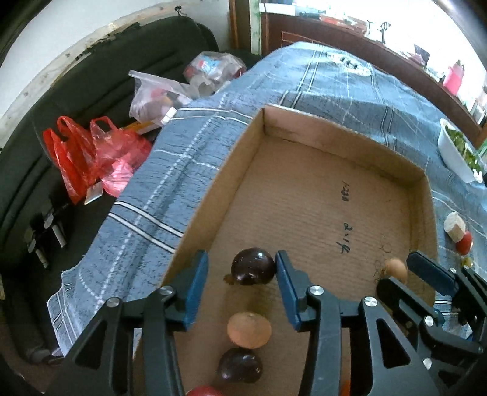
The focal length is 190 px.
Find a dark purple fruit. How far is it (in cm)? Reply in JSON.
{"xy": [252, 267], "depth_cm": 11.1}
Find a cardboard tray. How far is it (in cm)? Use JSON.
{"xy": [301, 185], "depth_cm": 16.3}
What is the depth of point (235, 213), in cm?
15.3
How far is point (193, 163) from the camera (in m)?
0.170
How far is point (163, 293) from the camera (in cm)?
7.4
